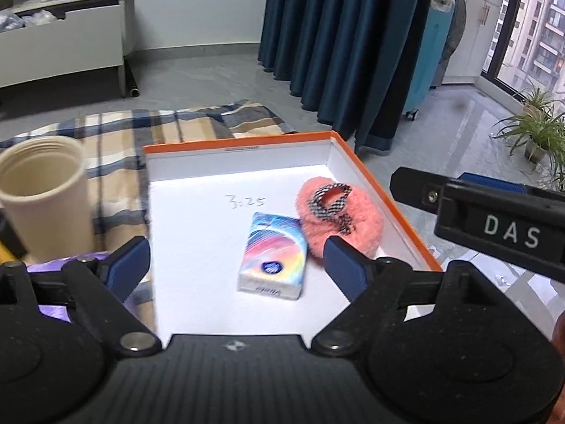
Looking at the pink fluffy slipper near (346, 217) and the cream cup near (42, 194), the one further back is the pink fluffy slipper.
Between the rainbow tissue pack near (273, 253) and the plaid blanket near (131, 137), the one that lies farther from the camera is the plaid blanket.
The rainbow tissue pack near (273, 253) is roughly 5.2 centimetres across.
